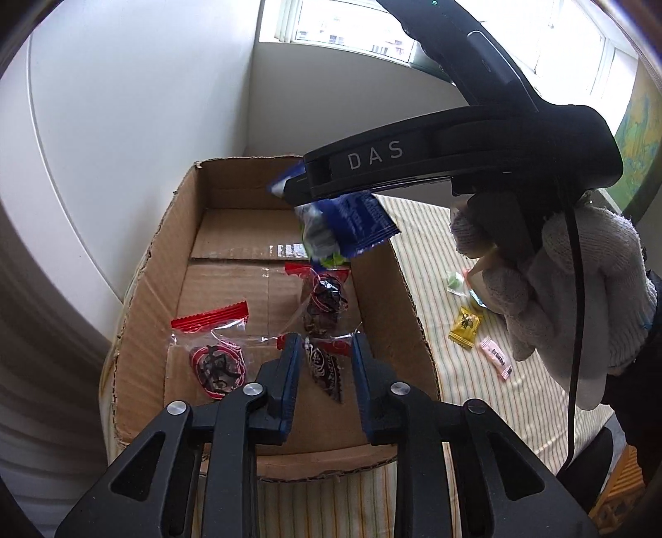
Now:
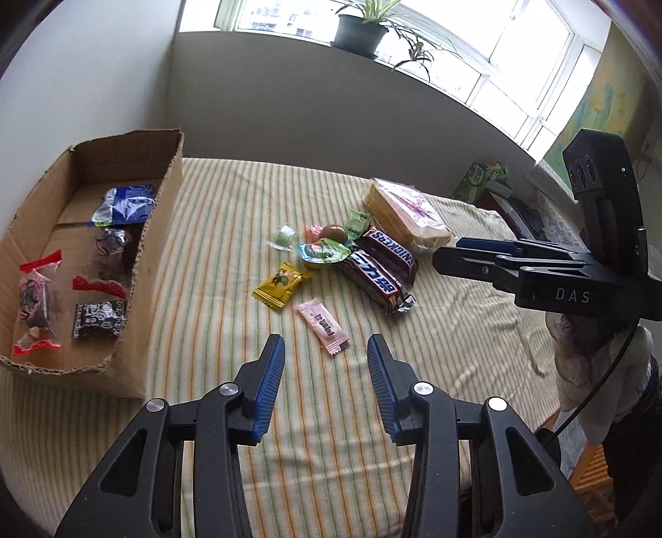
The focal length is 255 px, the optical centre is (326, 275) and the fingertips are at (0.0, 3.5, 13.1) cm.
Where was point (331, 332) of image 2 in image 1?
[503, 362]
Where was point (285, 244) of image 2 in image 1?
[458, 289]
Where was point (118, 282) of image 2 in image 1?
[342, 339]
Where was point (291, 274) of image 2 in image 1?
[473, 317]
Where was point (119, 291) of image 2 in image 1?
[347, 349]
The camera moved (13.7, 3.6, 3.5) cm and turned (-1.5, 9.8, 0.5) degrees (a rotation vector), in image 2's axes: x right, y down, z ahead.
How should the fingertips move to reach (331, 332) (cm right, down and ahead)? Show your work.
Match in image 1: (503, 362)
Lens distortion: too large to triangulate
Depth ≈ 19.3 cm
Right of the camera = (x - centre x) · depth / focal length = (331 - 326) · 19.3 / 255 = 0.4 cm
Down from the camera = (y - centre y) · depth / focal length = (332 - 275) · 19.3 / 255 = 4.3 cm
From the fingertips = (right, down, depth) - fingertips = (0.4, 4.3, 19.3) - (0.0, 3.5, 13.1) = (0.4, 0.8, 6.2) cm
If I closed now, would that point be between the fingertips? no
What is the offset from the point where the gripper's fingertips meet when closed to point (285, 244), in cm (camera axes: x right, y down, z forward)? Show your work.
Match in image 1: (458, 289)
Lens distortion: too large to triangulate
Depth ≈ 23.5 cm
Right of the camera = (x - centre x) · depth / focal length = (285 - 326) · 23.5 / 255 = -3.8 cm
Down from the camera = (y - centre y) · depth / focal length = (244 - 275) · 23.5 / 255 = -2.9 cm
From the fingertips = (right, down, depth) - fingertips = (-3.8, -2.9, 23.5) - (0.0, 3.5, 13.1) = (-3.8, -6.4, 10.4) cm
If I closed now, would that point be between the fingertips? no
